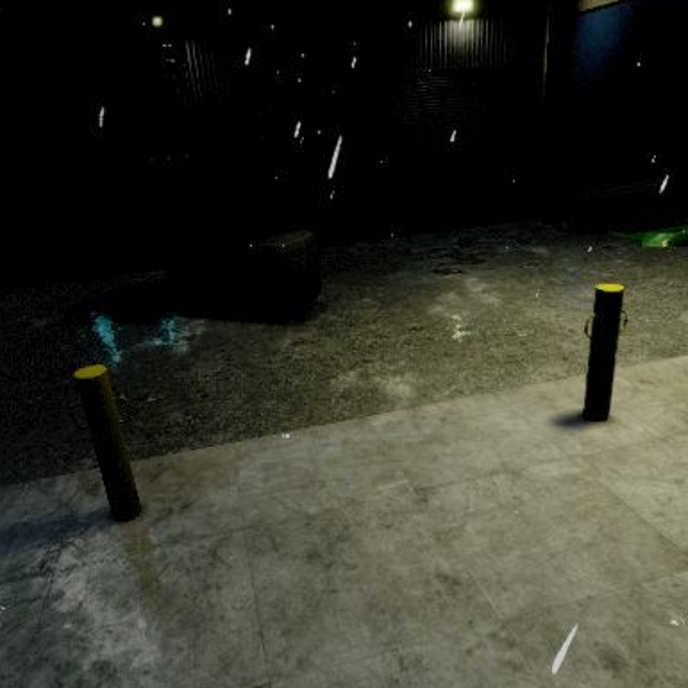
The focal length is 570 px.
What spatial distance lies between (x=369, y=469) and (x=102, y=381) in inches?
85.0

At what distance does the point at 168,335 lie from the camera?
27.8 ft

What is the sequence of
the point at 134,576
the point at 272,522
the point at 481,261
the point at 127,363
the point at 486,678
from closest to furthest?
the point at 486,678 < the point at 134,576 < the point at 272,522 < the point at 127,363 < the point at 481,261

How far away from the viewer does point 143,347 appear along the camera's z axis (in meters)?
8.05

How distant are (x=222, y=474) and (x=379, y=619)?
1955mm

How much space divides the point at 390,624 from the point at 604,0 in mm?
20399

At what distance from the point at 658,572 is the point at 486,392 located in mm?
2771

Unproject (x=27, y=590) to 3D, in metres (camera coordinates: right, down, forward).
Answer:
(-2.06, 1.61, 3.59)

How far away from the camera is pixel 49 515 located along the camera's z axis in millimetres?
4314

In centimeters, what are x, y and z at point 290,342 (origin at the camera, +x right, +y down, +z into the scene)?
(-76, 0, 784)

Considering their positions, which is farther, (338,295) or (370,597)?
(338,295)

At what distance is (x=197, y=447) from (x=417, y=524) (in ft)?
7.87

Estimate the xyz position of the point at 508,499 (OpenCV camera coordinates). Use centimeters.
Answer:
(118, 114, 418)

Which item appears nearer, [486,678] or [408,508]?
[486,678]

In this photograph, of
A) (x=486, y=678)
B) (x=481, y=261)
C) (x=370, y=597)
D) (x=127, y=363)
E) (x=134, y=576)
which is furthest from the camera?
(x=481, y=261)

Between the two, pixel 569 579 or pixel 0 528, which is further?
pixel 0 528

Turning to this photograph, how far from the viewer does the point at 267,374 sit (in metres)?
6.89

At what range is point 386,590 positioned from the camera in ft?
11.3

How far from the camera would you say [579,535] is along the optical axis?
3.80 metres

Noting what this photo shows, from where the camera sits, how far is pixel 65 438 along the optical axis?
18.8 feet

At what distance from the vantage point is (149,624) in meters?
3.29

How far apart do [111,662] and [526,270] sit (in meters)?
9.03

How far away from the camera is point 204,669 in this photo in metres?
3.00
